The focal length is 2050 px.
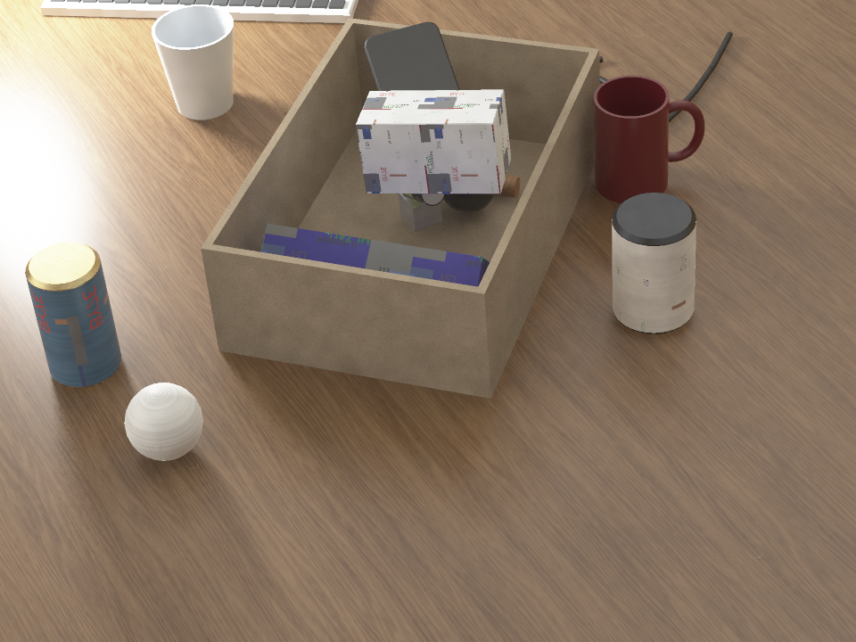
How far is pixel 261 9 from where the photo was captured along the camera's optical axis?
2285 millimetres

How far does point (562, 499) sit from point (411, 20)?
0.760 meters

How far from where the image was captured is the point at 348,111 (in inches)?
82.00

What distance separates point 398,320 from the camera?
5.820 ft

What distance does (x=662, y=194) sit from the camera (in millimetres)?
1825

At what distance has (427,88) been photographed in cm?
194.5

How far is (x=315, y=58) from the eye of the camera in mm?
2228

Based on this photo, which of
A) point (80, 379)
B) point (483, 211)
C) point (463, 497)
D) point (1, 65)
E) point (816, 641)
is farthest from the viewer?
point (1, 65)

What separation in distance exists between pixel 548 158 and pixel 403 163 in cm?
13.2

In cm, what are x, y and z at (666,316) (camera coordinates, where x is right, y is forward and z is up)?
(21.3, 183.2, 0.4)

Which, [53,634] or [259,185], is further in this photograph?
[259,185]

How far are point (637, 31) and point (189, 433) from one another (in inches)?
30.34

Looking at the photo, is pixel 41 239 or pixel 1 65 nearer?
pixel 41 239

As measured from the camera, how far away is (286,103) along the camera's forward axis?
2.166 m

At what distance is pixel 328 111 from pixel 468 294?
37.6 cm

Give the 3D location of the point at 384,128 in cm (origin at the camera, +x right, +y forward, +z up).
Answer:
(-3.9, 185.2, 17.4)

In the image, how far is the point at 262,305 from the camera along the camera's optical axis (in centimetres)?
181.6
